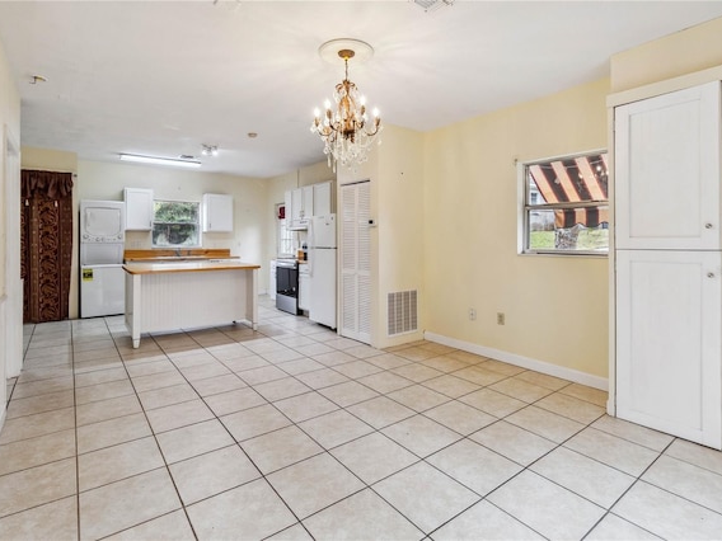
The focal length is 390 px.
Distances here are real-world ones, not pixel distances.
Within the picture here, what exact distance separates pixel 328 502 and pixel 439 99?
11.3ft

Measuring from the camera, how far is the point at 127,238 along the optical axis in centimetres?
703

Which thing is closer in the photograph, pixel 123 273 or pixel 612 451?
pixel 612 451

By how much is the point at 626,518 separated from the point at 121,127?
5.79m

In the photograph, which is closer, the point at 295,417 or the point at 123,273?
the point at 295,417

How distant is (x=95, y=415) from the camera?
2796 millimetres

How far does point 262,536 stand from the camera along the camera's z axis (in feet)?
5.48

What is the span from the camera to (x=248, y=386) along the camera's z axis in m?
3.40

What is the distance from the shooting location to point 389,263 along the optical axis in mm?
4647

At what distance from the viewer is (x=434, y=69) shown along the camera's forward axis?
3138 millimetres

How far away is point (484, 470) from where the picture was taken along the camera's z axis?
7.16ft

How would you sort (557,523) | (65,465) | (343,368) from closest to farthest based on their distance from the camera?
(557,523) < (65,465) < (343,368)

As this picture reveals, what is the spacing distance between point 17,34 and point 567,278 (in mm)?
4605

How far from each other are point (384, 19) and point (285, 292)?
16.9 ft

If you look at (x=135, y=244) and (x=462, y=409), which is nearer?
(x=462, y=409)

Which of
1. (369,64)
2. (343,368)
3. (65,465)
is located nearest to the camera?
(65,465)

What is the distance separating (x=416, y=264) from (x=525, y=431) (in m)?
2.56

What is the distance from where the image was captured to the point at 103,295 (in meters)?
6.36

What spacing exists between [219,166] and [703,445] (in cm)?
734

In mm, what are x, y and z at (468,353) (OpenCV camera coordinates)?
(1197, 928, 4423)

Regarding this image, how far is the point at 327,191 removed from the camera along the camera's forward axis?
6128 mm

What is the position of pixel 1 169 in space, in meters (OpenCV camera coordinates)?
(-2.52, -0.71, 2.73)

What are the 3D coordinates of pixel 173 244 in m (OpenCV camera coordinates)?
(-3.64, -0.51, 7.59)
